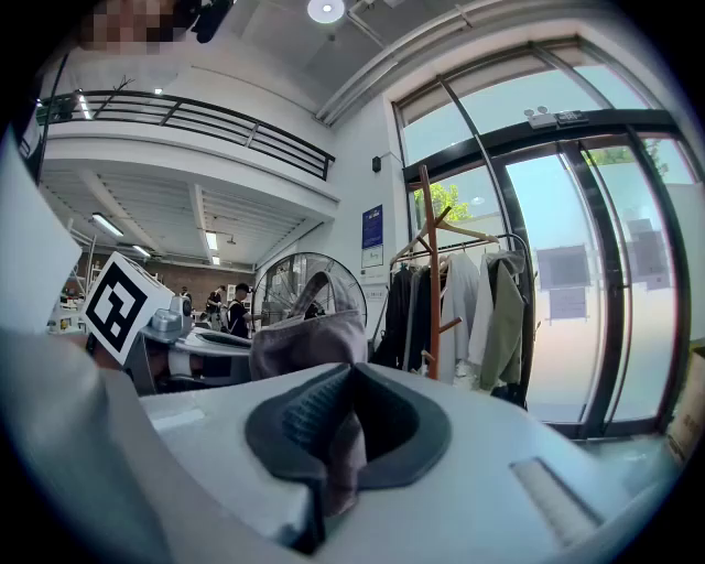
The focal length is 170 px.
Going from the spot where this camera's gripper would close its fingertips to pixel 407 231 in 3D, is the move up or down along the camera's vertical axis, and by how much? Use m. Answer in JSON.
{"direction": "up", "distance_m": 0.551}

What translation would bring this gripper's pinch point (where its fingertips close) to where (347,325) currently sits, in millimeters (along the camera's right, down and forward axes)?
(2, -21, 12)

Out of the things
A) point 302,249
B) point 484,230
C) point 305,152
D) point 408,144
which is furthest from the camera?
point 302,249

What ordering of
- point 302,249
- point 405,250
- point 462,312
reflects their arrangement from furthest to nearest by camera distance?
point 302,249
point 462,312
point 405,250

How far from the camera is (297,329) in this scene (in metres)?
0.116

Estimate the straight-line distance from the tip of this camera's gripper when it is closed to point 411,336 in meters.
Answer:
0.982

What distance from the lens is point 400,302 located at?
1.071 m

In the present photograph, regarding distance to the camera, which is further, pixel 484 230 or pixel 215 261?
pixel 215 261

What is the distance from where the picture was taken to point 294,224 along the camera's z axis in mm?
2990

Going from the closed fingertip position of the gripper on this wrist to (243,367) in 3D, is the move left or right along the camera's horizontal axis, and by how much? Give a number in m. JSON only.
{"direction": "left", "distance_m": 0.085}

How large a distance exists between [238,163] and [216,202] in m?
1.051

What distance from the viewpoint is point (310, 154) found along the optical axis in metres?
2.267

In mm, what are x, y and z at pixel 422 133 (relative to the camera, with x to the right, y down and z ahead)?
(850, -1856, 1605)

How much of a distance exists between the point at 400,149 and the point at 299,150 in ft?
5.129

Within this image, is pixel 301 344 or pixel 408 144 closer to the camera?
pixel 301 344

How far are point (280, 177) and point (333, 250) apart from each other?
116.9 cm

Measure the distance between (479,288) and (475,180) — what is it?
3.971 feet

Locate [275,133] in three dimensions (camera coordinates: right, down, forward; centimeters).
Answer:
(-121.6, -227.3, 192.6)

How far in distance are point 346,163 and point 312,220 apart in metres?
1.065

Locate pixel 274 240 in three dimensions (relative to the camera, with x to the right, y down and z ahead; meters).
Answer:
(-1.885, -0.954, 3.649)

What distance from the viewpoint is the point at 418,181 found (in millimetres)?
1633

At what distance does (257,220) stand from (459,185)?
3.199 m

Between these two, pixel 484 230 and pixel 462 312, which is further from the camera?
pixel 484 230

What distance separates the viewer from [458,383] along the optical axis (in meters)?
1.473

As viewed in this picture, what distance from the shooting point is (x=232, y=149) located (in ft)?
4.468

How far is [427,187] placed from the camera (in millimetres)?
587

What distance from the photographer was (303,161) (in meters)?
2.214
